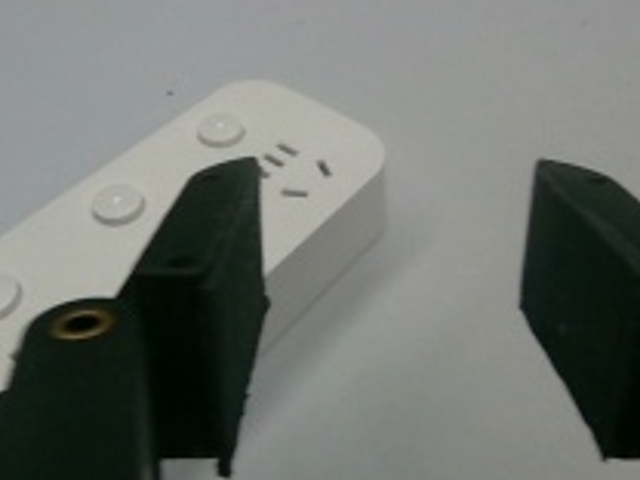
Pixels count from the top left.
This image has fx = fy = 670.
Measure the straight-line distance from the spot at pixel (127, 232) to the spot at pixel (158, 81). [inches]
Straight line: 4.8 inches.
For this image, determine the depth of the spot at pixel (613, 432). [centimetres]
The spot at pixel (613, 432) sits about 8.2 centimetres away.
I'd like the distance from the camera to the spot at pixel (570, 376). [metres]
About 0.092 metres.
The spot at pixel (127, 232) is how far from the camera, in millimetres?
That's 188 millimetres.
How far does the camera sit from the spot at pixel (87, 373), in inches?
It's roughly 2.7 inches from the lens.
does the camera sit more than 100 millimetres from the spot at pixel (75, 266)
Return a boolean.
true
